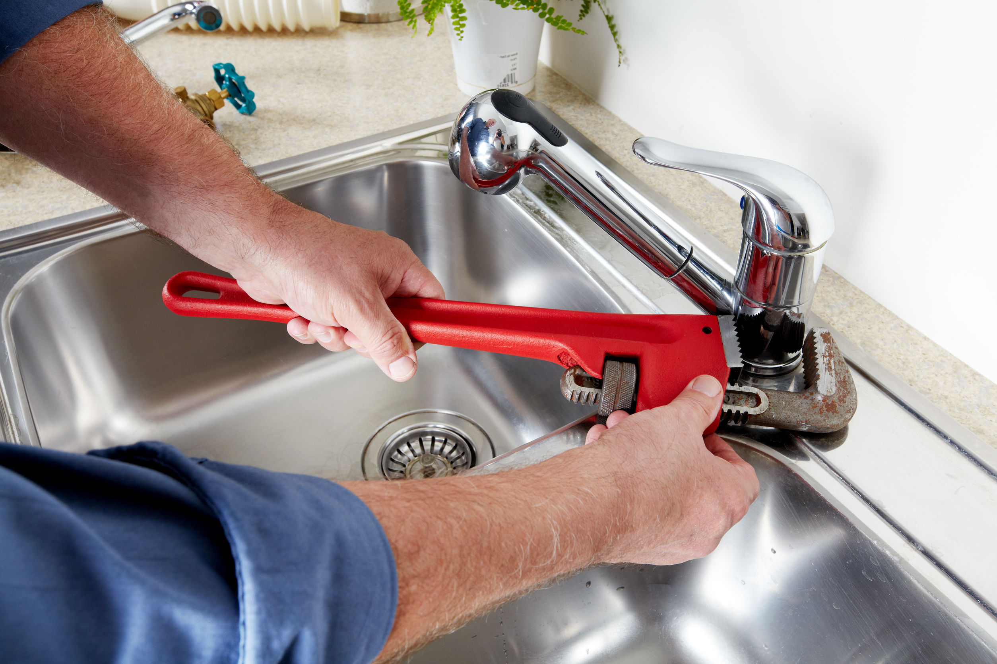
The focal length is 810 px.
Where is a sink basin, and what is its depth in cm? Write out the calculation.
Pixel: (273, 374)
Opposite edges: (24, 374), (612, 300)
Apparent size = √((612 - 24)² + (374 - 300)²) = 593 px
Actual size ≈ 50.1 cm
Distance = focal length × actual size / apparent size = 810 × 50.1 / 593 = 68.4 cm
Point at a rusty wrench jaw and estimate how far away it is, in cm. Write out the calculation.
Pixel: (744, 401)
Opposite edges: (562, 391), (856, 395)
Apparent size = √((856 - 562)² + (395 - 391)²) = 294 px
Actual size ≈ 16.6 cm
Distance = focal length × actual size / apparent size = 810 × 16.6 / 294 = 45.7 cm
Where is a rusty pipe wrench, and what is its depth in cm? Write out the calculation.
Pixel: (586, 352)
Opposite edges: (167, 282), (850, 391)
Apparent size = √((850 - 167)² + (391 - 282)²) = 692 px
Actual size ≈ 40.0 cm
Distance = focal length × actual size / apparent size = 810 × 40.0 / 692 = 46.8 cm
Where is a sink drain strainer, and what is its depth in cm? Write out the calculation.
Pixel: (425, 446)
Opposite edges: (363, 456), (489, 438)
Apparent size = √((489 - 363)² + (456 - 438)²) = 127 px
Actual size ≈ 10.6 cm
Distance = focal length × actual size / apparent size = 810 × 10.6 / 127 = 67.6 cm
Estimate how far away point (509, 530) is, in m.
0.35
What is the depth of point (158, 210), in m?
0.53
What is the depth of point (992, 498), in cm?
44.2
